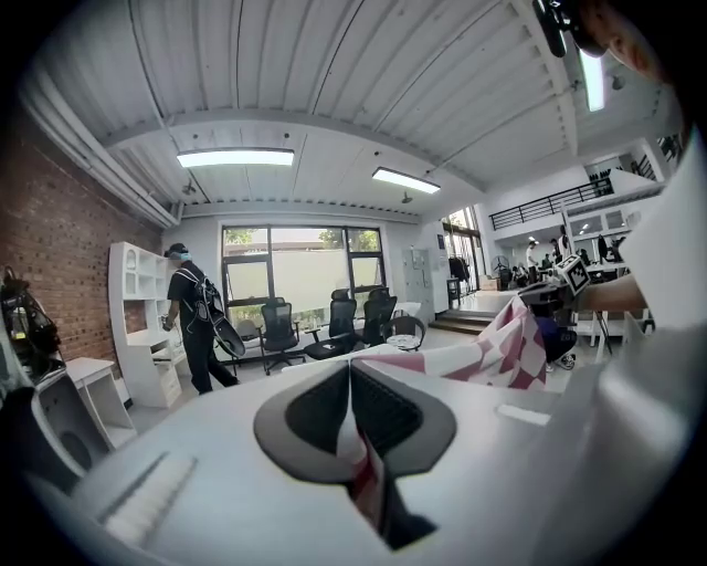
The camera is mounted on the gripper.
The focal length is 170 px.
Query: closer to camera: the surface at (268, 321) or the surface at (354, 198)?
Result: Going with the surface at (268, 321).
Query: How much farther than the surface at (206, 273) is the surface at (343, 247) from the camera?
Result: Approximately 1.47 meters.
Query: I'm checking: the surface at (380, 290) further than 1.4 meters from the camera? Yes or no?
Result: yes
Query: Is distance camera to the surface at (309, 272) smaller than 7 meters? Yes or no?
Result: yes
Query: Range to the surface at (312, 210)?
Result: Close to 3.21 meters.
Query: Roughly how far is the surface at (380, 290) from the surface at (206, 273) in the actual scene?
Result: Straight line: 2.98 meters.
Query: Please give distance of the surface at (343, 247) from the surface at (354, 198).
Result: I'd say 1.15 meters.
Query: I'm wondering how far the surface at (268, 321) is from the surface at (309, 272).
Result: ~1.36 meters
